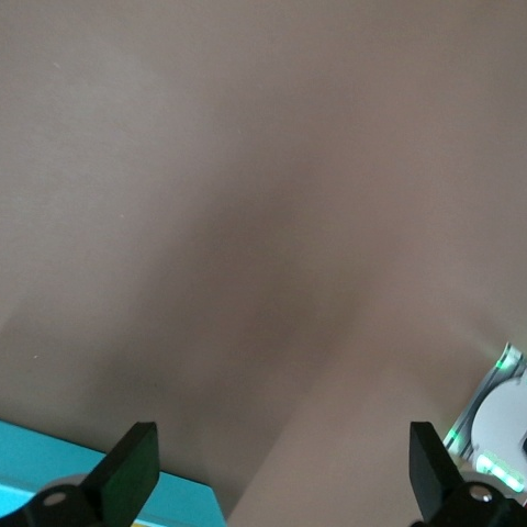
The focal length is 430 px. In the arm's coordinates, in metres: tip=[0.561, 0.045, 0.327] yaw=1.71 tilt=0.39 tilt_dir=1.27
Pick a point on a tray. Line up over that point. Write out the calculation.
Tray: at (23, 456)
Spot straight below the gripper: (197, 257)
Error right in the image ≈ -0.178 m
Error up in the image ≈ -0.160 m
Image right, in the arm's axes = (cos(yaw), sin(yaw)) = (cos(1.71), sin(1.71)) = (-0.139, 0.990)
Image up, in the arm's axes = (-sin(yaw), cos(yaw)) = (-0.990, -0.139)
Move = error right · image right + error up · image up = -0.178 · (-0.139, 0.990) + (-0.160) · (-0.990, -0.139) = (0.183, -0.154) m
Target = tip + move = (0.561, 0.045) + (0.183, -0.154) = (0.744, -0.109) m
Length of the move = √(0.183² + (-0.154)²) = 0.239 m
Lined up before the move (within 0.02 m)? 0.239 ≥ 0.02, so no
